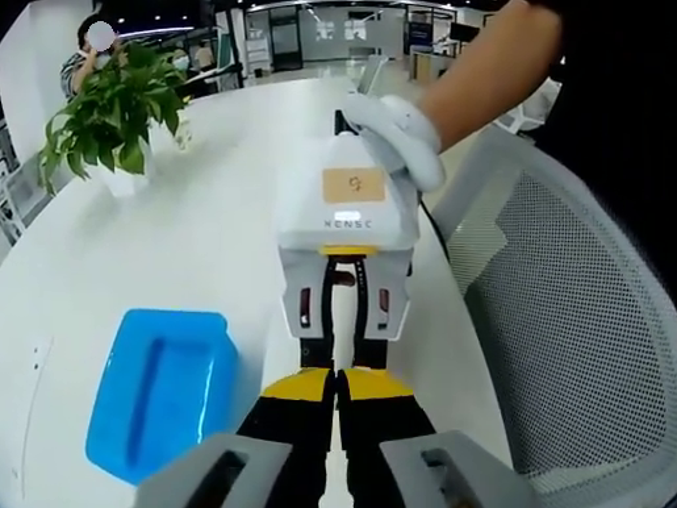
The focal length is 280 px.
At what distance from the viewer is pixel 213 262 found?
0.35m

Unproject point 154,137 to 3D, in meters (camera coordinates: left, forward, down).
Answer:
(0.727, 0.852, -0.453)

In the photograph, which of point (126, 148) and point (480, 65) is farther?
point (126, 148)

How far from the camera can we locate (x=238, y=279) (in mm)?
323

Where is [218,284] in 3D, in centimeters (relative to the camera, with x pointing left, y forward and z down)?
(14.6, 31.8, 3.9)

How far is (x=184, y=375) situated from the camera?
0.23 m

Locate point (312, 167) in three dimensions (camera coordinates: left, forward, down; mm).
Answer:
(11, 113, -36)

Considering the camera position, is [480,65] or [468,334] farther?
[468,334]

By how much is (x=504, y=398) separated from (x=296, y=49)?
6589mm

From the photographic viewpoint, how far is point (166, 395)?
209mm

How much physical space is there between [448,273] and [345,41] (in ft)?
20.91

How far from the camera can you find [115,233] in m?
0.41

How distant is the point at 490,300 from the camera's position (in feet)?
0.97

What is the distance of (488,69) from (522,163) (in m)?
0.13

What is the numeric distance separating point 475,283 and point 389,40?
6467 mm

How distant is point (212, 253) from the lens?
0.36 metres

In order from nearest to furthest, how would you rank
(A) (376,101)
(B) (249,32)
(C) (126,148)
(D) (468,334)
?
(A) (376,101), (D) (468,334), (C) (126,148), (B) (249,32)

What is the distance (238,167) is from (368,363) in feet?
1.66

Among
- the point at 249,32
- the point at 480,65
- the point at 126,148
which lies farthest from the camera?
the point at 249,32

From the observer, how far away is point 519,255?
10.36 inches

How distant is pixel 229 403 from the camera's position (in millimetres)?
212

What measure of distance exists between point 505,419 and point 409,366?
127mm
